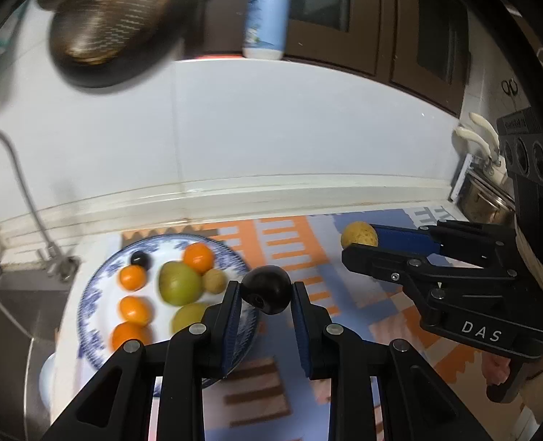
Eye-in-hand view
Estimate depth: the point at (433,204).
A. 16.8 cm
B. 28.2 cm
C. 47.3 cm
C.
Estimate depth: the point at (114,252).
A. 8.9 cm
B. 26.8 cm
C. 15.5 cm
B.
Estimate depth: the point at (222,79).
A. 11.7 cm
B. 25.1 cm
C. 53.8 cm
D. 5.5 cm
B.
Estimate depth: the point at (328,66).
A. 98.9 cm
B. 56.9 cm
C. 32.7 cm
C.
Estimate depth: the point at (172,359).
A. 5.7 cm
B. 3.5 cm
A.
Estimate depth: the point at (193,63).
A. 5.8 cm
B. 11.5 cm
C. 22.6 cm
C.
